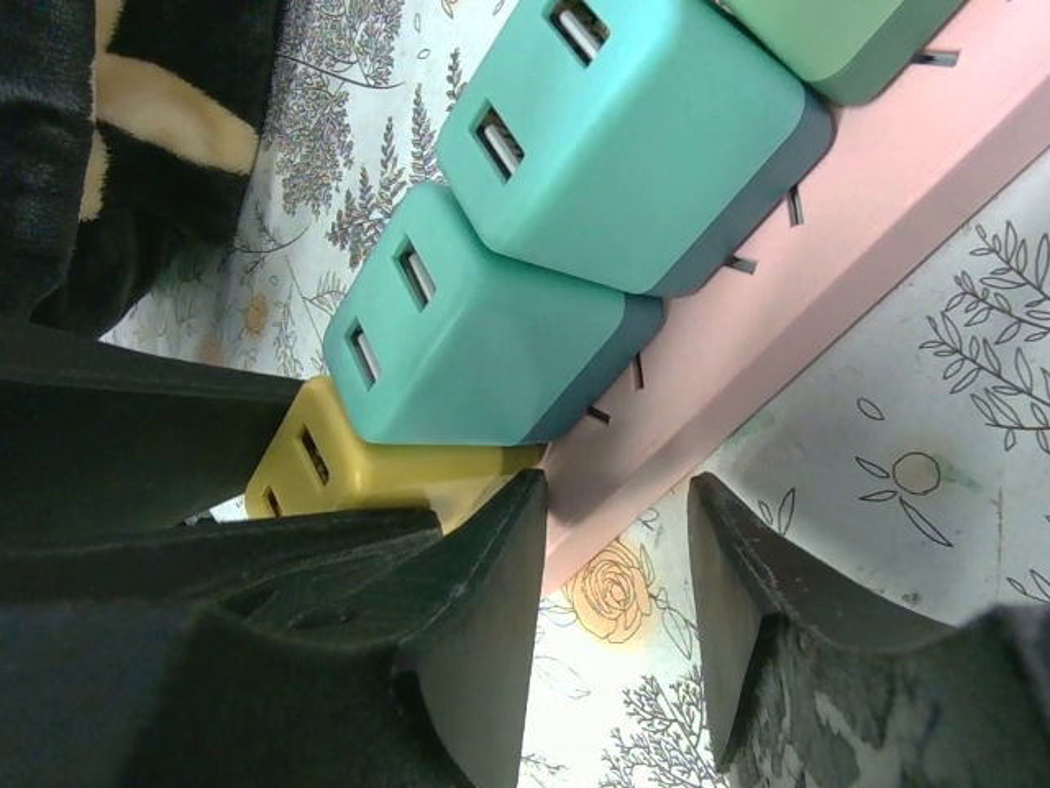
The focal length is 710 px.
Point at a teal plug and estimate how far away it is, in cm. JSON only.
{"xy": [483, 343], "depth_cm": 10.7}
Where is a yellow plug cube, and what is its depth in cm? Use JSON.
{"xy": [327, 471], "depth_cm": 12.8}
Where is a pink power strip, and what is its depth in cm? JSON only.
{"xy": [960, 123], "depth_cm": 10.1}
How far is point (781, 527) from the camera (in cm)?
14.6
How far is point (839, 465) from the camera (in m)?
0.140
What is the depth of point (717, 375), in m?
0.126
